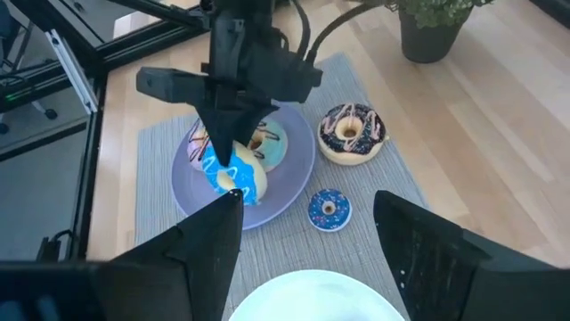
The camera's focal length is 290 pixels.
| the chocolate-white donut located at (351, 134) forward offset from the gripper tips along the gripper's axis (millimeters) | 262 |
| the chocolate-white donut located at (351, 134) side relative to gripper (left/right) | right |
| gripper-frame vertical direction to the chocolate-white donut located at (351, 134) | down |
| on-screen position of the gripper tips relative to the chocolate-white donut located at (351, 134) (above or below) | below |
